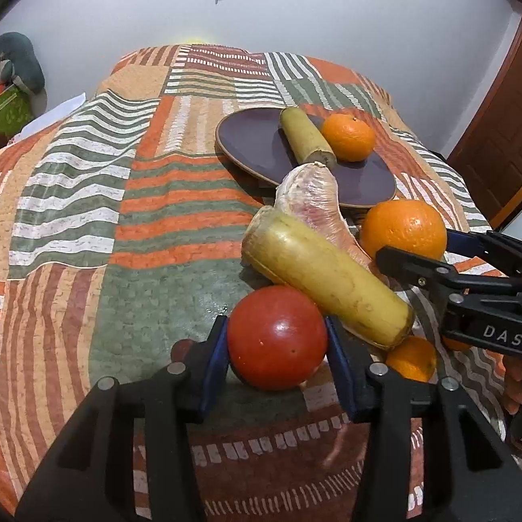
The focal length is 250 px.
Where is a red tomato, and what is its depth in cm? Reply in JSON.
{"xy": [277, 334], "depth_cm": 9.5}
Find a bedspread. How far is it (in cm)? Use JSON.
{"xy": [100, 234], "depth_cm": 14.2}
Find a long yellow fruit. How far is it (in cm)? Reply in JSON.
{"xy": [281, 247], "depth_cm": 11.8}
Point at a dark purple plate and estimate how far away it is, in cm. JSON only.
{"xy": [250, 136], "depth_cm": 23.0}
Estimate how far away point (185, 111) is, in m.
0.265
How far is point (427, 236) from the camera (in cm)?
14.1
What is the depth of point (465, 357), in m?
0.154
